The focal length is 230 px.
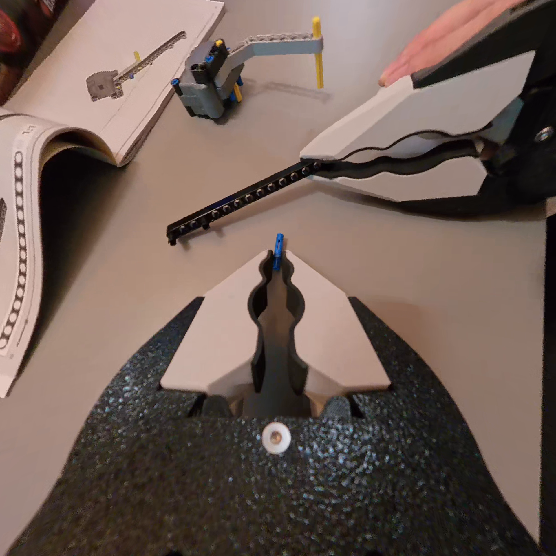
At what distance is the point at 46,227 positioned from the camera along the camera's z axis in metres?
0.169

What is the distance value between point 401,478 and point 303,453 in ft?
0.061

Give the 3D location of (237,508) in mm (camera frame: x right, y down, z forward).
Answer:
(-7, 40, 41)

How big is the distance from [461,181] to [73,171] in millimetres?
269

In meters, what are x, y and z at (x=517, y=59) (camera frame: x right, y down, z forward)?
(0.093, -0.085, 0.091)

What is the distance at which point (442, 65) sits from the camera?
0.096 m

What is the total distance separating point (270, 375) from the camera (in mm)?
139

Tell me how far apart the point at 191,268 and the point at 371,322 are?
121 mm

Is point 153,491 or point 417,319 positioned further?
point 417,319

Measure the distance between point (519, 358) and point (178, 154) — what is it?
0.880 feet

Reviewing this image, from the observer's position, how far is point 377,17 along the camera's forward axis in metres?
0.217

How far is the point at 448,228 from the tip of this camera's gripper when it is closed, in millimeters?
119

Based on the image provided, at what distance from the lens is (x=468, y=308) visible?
5.75 inches

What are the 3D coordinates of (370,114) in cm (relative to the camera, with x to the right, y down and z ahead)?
(4.6, -8.2, 11.7)

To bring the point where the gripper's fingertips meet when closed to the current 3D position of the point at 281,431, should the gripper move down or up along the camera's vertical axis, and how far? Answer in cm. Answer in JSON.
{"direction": "down", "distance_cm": 4.9}

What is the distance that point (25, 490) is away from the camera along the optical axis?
4.96 inches

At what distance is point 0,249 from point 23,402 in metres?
0.098

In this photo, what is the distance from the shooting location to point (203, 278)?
0.513ft

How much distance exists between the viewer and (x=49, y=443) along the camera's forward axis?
0.433 feet

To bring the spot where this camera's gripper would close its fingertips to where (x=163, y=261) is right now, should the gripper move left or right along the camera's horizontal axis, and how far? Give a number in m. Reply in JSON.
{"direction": "left", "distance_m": 0.079}

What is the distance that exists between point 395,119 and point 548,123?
0.063m

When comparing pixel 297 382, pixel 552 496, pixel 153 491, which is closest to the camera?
pixel 153 491

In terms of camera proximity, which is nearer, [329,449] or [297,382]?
[329,449]

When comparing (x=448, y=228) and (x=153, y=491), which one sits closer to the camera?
(x=153, y=491)

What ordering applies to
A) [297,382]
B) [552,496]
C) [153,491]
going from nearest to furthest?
[153,491] → [297,382] → [552,496]

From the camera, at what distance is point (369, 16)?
21.8cm

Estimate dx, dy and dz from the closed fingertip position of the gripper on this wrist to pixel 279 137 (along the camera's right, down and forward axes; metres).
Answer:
(0.001, -0.097, 0.033)
